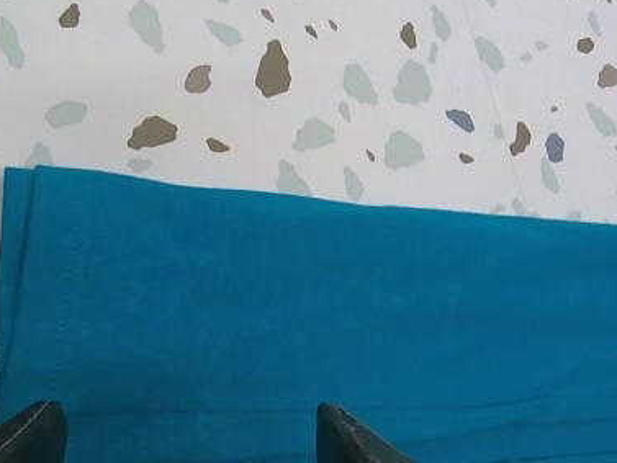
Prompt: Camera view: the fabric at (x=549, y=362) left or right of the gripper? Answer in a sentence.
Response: Relative to the end effector, the fabric at (x=549, y=362) falls on the right.

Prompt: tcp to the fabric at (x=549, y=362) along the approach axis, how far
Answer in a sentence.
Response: The remaining forward travel before the fingers are even with the fabric at (x=549, y=362) is 8.0 centimeters.

